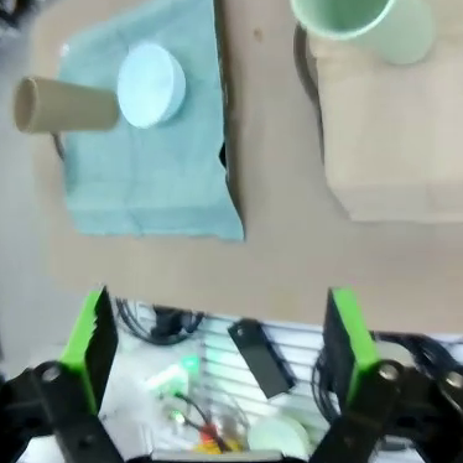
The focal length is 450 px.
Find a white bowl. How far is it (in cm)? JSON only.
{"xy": [151, 81], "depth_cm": 58.9}
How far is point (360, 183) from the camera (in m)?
0.439
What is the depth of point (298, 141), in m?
0.515
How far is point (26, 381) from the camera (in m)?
0.105
